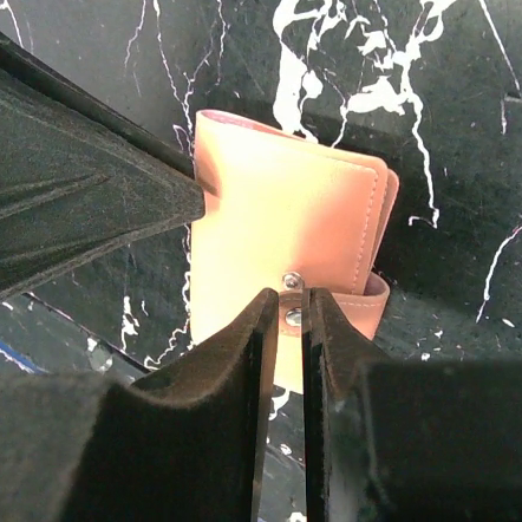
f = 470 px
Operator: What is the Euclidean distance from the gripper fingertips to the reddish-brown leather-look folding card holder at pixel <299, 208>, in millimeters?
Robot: 29
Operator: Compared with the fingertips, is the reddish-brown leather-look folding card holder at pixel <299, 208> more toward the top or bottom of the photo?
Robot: top
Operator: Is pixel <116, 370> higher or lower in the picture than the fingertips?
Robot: lower
